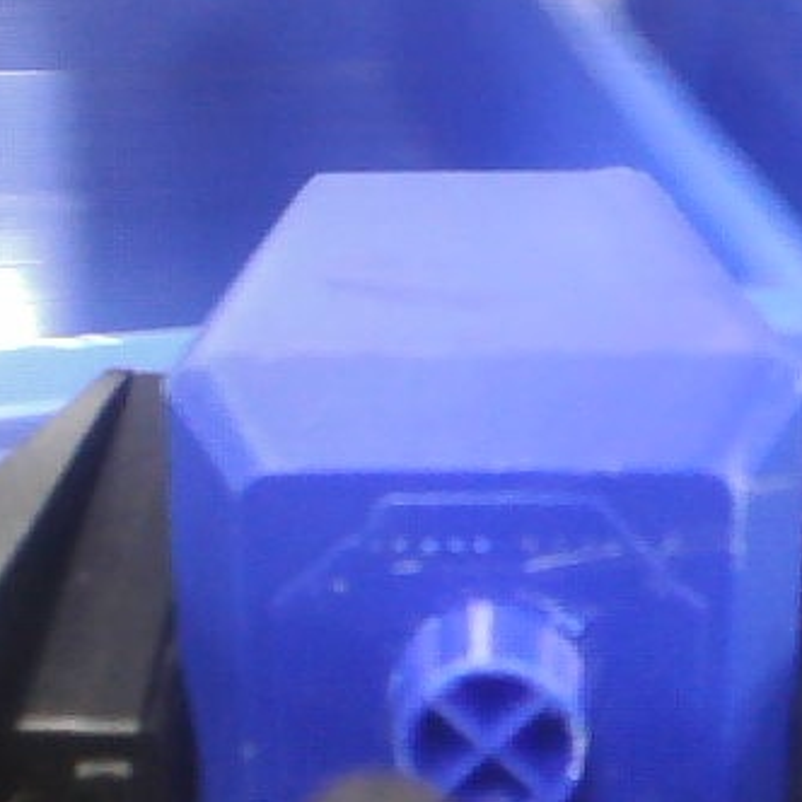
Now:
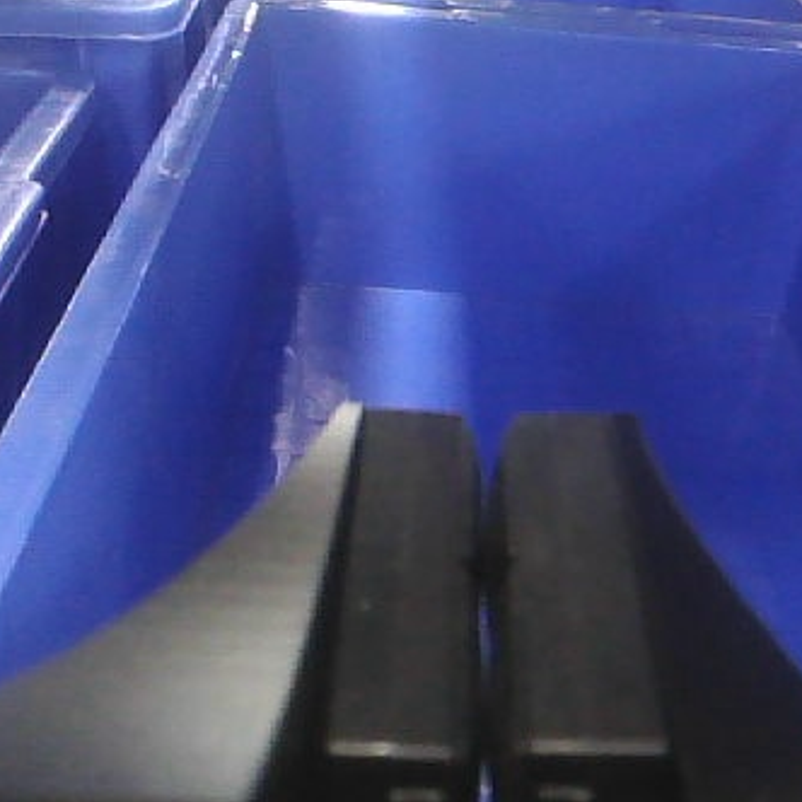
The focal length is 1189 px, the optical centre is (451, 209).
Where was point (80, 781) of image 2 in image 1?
on the gripper
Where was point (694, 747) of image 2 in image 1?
on the gripper
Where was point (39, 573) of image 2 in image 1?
out of view
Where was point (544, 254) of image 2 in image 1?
[130, 22]
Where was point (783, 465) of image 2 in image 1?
hidden
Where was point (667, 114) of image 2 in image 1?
out of view
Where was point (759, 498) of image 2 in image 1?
hidden
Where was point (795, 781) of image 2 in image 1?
on the gripper
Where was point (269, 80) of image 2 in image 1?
out of view
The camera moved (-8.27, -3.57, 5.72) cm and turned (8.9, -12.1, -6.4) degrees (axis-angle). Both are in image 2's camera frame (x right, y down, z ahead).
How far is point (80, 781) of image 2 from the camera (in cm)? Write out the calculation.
In image 1: it moves with the camera, so can't triangulate
Estimated depth: about 6.0 cm
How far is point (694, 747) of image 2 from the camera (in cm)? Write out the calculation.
In image 1: it moves with the camera, so can't triangulate
Estimated depth: about 7.0 cm
